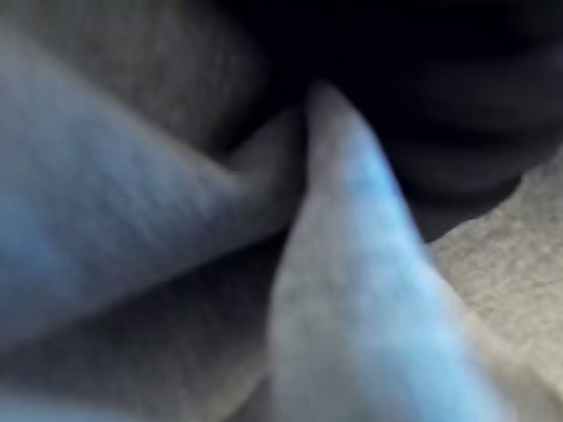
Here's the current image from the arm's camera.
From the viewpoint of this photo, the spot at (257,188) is 68 mm away.
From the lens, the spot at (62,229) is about 52 mm away.
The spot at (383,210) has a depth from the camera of 65 mm.
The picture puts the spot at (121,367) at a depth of 60 mm.
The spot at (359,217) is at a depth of 64 mm.
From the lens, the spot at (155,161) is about 57 mm away.
